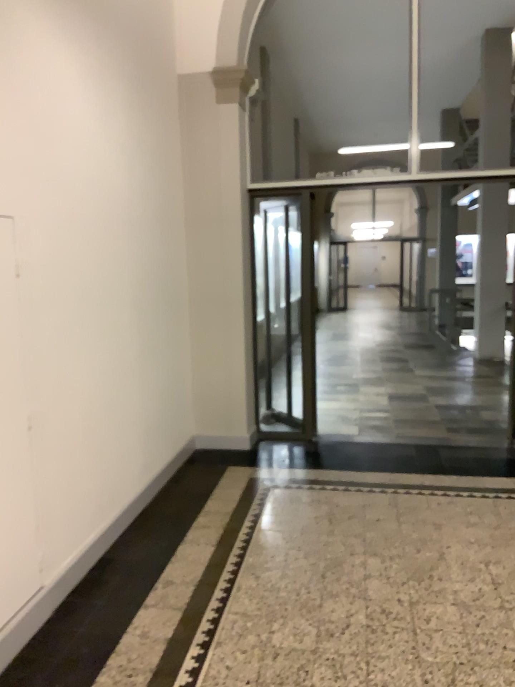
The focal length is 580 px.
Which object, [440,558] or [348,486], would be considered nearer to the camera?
[440,558]

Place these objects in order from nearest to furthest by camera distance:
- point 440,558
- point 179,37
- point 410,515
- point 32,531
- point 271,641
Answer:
1. point 271,641
2. point 32,531
3. point 440,558
4. point 410,515
5. point 179,37

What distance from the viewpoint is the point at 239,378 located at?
469cm

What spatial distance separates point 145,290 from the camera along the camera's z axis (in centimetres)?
389

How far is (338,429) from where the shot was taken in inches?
192

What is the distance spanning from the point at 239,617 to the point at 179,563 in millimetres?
552

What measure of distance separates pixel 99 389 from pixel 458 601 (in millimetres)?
2066

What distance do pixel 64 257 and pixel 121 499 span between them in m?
1.50

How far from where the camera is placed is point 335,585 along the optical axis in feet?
8.98

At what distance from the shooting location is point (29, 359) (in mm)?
2469

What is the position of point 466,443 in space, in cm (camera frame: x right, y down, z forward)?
(170, 86, 464)

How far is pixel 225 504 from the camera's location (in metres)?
3.69

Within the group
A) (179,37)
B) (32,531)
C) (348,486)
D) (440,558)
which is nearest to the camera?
(32,531)

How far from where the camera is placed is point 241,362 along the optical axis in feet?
15.3

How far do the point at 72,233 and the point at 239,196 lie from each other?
76.1 inches

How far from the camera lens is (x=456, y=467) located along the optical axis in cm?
422

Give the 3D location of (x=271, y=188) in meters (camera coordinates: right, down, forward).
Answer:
(0.12, -1.22, 4.76)

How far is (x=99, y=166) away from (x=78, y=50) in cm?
57

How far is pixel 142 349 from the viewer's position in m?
3.83

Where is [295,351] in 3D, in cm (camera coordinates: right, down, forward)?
(33, 13, 497)

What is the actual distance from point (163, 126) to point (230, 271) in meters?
1.19

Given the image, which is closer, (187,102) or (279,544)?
(279,544)

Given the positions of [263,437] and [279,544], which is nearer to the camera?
[279,544]
